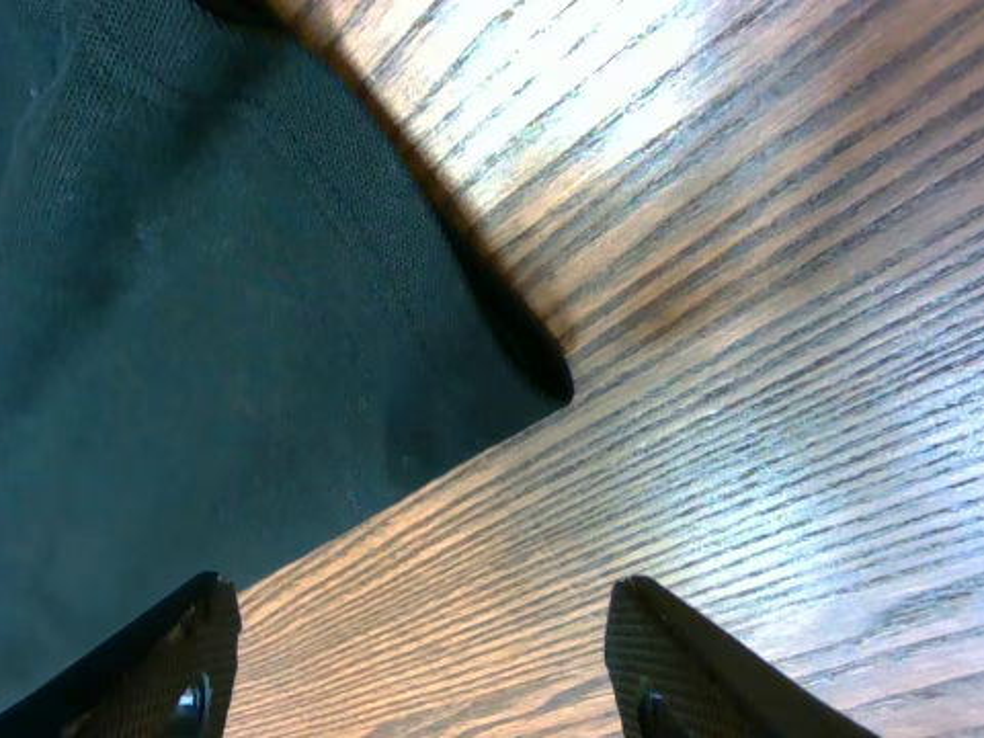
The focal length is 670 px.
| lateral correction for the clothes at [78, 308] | Left |
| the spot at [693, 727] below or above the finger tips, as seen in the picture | Below |
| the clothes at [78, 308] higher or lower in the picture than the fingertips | Higher |
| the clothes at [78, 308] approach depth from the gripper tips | 0.08 meters |
